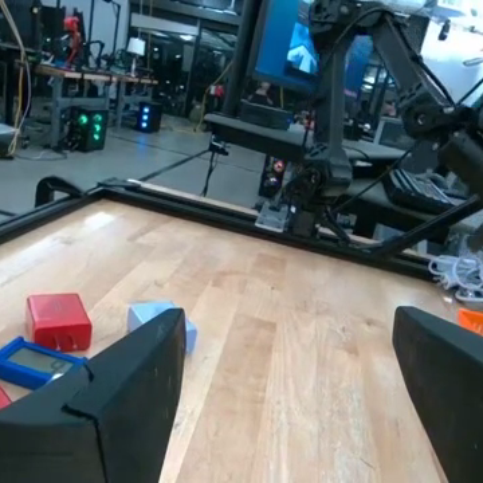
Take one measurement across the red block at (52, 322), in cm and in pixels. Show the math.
True size ≈ 5.1 cm
Endpoints: (27, 322), (90, 322)
Size in pixels = 90 - 27 = 63 px
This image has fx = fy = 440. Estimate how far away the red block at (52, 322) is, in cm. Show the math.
Depth = focal length · true size / size in pixels = 440 · 5.1 / 63 = 35.6 cm
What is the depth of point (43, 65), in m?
3.584
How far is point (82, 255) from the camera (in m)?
0.552
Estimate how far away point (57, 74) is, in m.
3.640
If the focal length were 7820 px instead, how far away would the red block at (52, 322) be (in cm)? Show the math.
Depth = focal length · true size / size in pixels = 7820 · 5.1 / 63 = 633.0 cm
